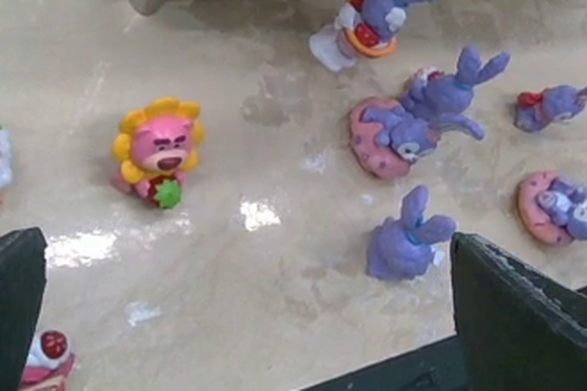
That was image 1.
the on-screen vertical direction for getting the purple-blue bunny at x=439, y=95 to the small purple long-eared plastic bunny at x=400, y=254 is down
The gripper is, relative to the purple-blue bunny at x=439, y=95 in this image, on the left.
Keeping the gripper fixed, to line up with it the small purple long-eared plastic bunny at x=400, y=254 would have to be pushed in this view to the left.
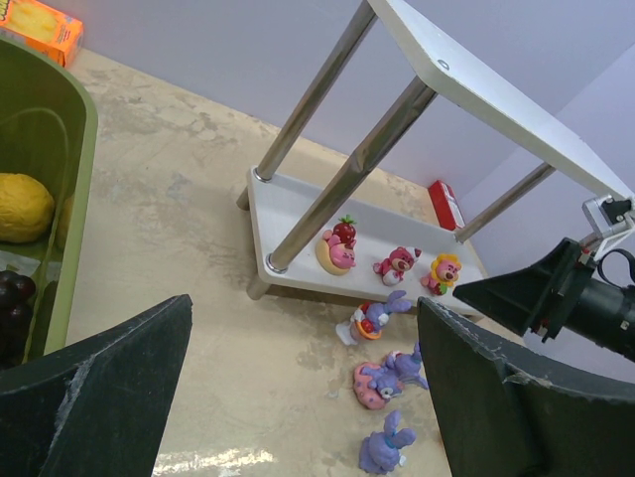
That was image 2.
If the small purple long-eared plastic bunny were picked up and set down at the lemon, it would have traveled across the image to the left.
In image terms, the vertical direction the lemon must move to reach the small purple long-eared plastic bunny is down.
